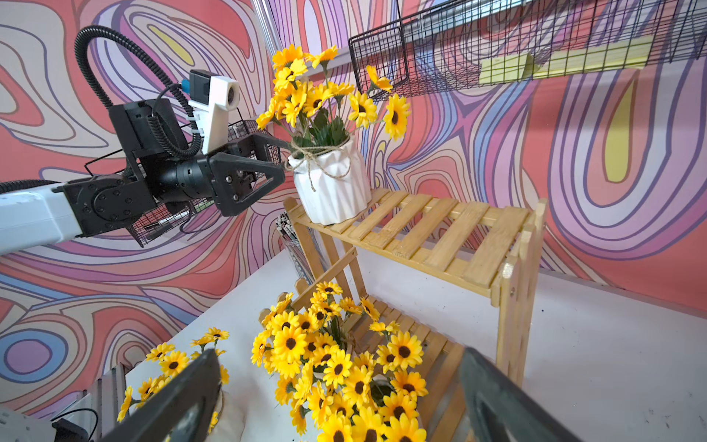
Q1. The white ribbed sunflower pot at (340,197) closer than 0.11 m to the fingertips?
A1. no

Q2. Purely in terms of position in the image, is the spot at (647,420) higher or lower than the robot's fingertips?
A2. lower

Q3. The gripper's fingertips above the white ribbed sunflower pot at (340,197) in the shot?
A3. no

